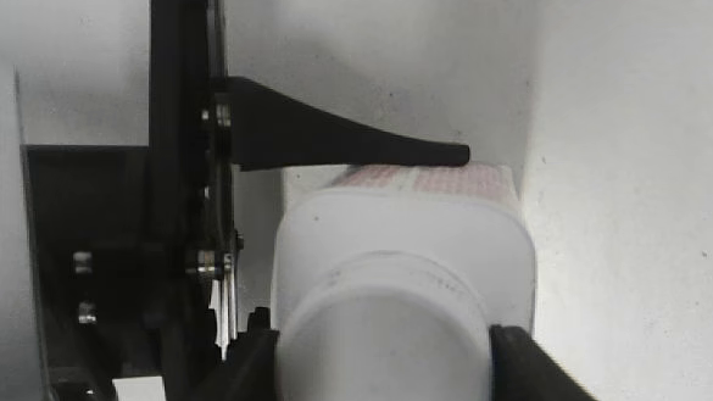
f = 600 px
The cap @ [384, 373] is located 0.024 meters from the end effector's fingertips.
